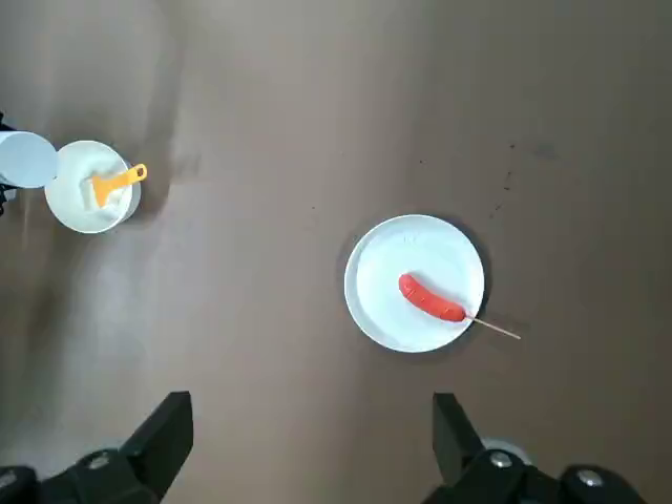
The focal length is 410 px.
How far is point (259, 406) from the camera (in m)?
0.578
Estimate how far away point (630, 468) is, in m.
0.559
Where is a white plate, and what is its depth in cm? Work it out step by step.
Position in the image: (423, 246)
Edges: (344, 283), (483, 283)
Apparent size = 483 - 344 = 139 px
True size ≈ 18.4 cm
Depth = focal length * true size / apparent size = 410 * 18.4 / 139 = 54.3 cm
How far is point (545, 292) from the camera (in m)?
0.545
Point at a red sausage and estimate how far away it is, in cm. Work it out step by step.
Position in the image: (446, 310)
Edges: (399, 282), (461, 320)
Apparent size = sqrt((461 - 399)^2 + (320 - 282)^2) = 73 px
True size ≈ 9.4 cm
Depth = focal length * true size / apparent size = 410 * 9.4 / 73 = 52.8 cm
